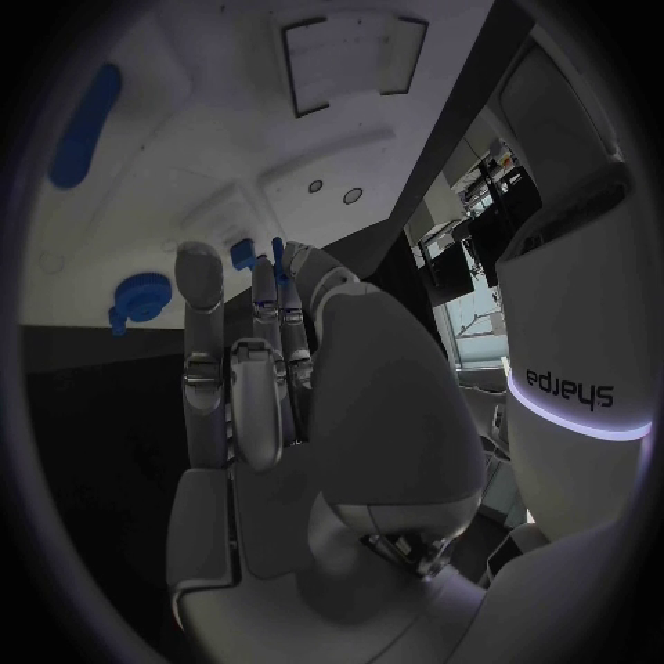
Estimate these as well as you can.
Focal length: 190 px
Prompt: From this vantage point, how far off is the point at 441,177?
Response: 42.8 inches

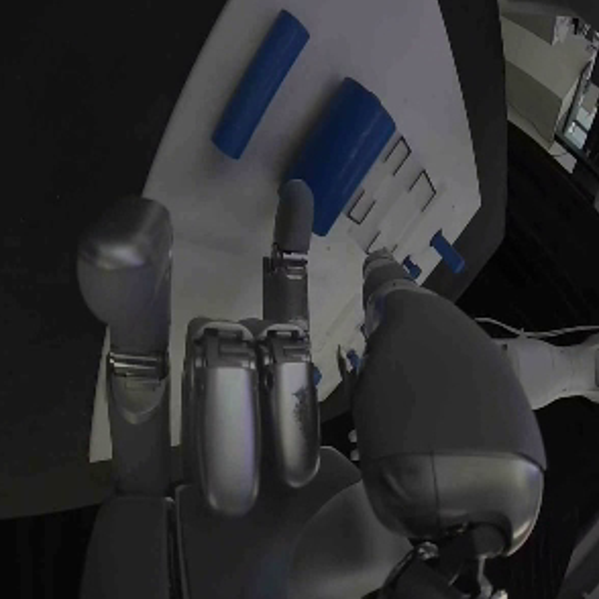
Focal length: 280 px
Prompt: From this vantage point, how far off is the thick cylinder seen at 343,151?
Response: 4.5 inches

